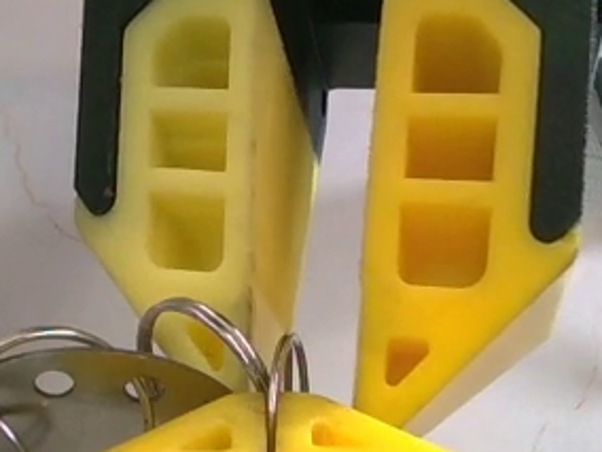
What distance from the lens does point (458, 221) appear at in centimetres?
10.3

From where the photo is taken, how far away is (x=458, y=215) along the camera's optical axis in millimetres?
102

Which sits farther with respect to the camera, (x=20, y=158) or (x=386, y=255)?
(x=20, y=158)

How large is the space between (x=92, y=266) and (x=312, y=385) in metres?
0.120

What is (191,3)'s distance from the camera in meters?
0.111

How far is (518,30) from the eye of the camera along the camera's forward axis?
0.336 ft

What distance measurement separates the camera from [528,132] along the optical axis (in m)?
0.101

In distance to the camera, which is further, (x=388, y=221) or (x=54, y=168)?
(x=54, y=168)

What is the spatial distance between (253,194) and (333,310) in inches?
9.53

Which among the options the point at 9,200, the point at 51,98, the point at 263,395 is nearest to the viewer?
the point at 263,395

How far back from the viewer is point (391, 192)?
103mm

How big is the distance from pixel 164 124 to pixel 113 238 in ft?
0.055

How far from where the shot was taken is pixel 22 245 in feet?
1.276

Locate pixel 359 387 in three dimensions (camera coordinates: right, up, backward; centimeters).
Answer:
(0.7, -1.9, -10.5)

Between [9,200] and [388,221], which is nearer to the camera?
[388,221]

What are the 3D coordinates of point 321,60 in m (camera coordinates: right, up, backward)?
(0.004, 0.031, -0.156)

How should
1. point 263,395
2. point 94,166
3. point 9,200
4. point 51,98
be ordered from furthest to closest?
1. point 51,98
2. point 9,200
3. point 94,166
4. point 263,395

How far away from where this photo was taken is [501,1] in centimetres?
10.3

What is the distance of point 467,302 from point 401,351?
0.033 ft

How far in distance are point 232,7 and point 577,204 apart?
0.166 ft

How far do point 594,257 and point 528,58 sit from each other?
0.286 metres

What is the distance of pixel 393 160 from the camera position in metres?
0.103

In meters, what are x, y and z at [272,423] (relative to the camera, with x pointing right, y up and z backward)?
(-0.003, -0.019, -0.085)
